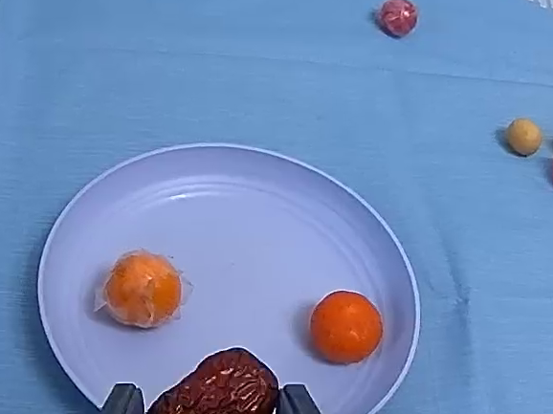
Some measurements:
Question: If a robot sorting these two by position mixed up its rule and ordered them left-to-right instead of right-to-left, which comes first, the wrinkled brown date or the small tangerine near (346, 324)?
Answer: The wrinkled brown date.

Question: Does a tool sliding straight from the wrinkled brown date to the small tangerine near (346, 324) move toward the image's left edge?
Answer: No.

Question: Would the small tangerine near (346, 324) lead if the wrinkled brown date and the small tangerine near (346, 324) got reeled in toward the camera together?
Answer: No.

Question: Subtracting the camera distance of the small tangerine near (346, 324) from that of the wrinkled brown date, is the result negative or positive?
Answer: Negative.

